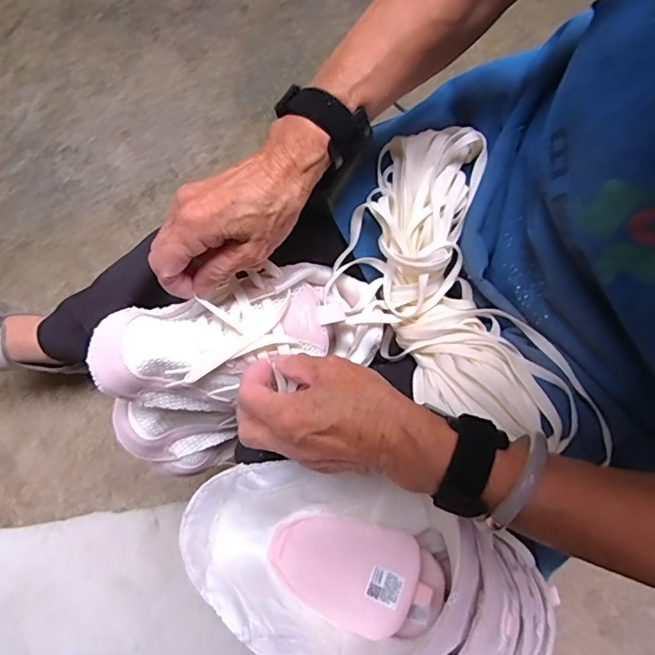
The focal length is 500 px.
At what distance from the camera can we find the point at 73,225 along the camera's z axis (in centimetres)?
81.0

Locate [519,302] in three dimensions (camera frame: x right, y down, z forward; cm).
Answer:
(15.3, -2.0, 39.9)

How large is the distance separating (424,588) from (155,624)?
1.584 feet

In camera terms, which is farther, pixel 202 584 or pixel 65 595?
pixel 65 595

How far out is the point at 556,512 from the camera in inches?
10.56

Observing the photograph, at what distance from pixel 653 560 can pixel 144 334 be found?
342 mm

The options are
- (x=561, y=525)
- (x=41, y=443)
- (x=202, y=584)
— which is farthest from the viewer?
(x=41, y=443)

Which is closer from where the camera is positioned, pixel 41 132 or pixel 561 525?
pixel 561 525

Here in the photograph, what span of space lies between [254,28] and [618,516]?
949 millimetres

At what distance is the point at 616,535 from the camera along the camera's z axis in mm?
256

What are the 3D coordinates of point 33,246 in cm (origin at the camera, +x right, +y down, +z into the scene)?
(-47.2, -13.0, 80.1)

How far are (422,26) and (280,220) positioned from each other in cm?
14.8

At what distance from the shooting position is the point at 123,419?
0.429m

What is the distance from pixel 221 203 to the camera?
0.313 m

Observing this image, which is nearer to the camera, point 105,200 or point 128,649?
point 128,649

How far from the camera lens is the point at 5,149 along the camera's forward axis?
83.5 centimetres

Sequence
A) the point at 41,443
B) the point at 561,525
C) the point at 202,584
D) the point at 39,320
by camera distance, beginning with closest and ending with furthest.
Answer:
1. the point at 561,525
2. the point at 202,584
3. the point at 39,320
4. the point at 41,443

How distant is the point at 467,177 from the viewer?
41.0 centimetres

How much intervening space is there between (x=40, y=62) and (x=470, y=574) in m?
1.016

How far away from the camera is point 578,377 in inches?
14.90

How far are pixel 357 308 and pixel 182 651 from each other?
0.573m

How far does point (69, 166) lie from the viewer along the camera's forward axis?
830mm

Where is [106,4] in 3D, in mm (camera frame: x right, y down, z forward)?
(-397, -581, 900)
